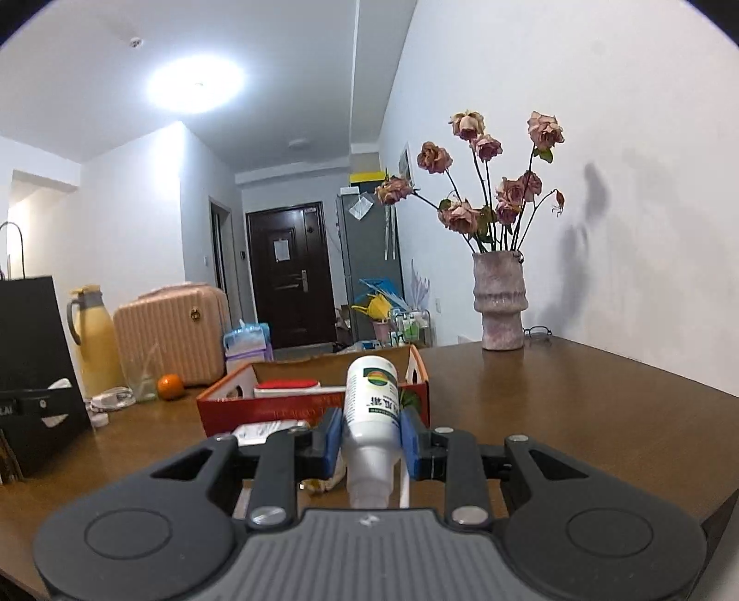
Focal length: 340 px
Could you figure out which of the white bottle at (372, 407) and the counter at (578, 407) is farther away?
The counter.
what depth is pixel (249, 116) at
[m] A rough figure will do.
Approx. 2.8 m.
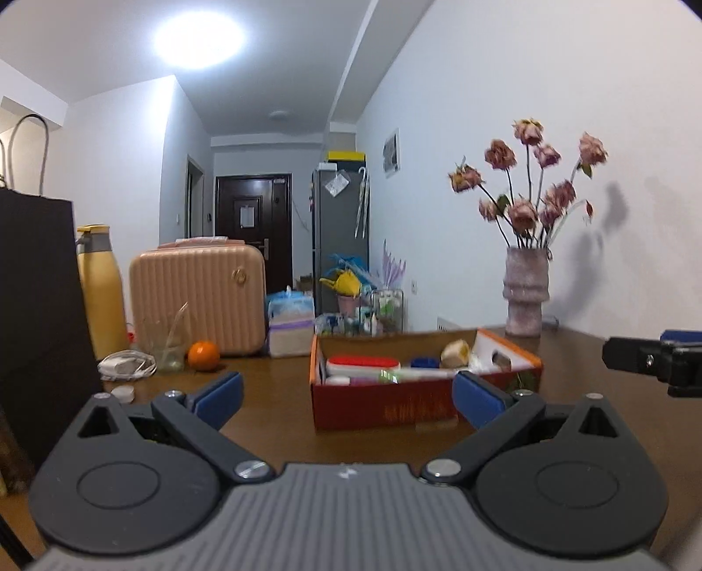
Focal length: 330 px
Could you figure out which of the red cardboard box at (386, 406) and the red-and-white lint brush at (363, 363) is farther away?
The red-and-white lint brush.
what depth is the yellow flask at (102, 292) at
[m] A rough figure will do.
Approx. 0.6 m.
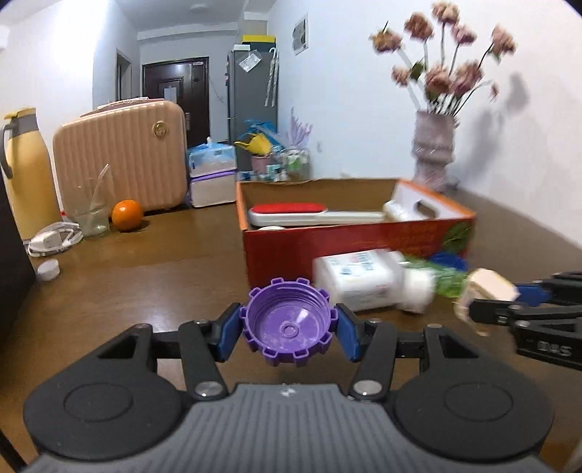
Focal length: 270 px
Could you figure out which of the purple cap at (288, 323) and the counter at (127, 284) is farther away?
The counter.
what depth is pixel (211, 119) at
[m] A rough figure will do.
Approx. 4.2 m.
